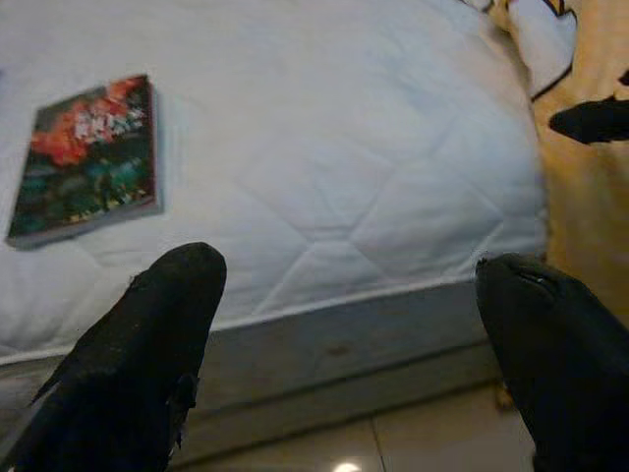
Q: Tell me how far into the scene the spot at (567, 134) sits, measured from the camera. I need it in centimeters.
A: about 33.4 cm
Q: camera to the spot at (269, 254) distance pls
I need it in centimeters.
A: about 37.8 cm
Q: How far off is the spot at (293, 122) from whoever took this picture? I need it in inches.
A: about 17.1 in
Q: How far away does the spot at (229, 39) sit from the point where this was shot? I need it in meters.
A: about 0.560 m
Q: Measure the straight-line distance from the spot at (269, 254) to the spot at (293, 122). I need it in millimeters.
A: about 153 mm
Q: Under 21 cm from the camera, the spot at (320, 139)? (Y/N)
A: N
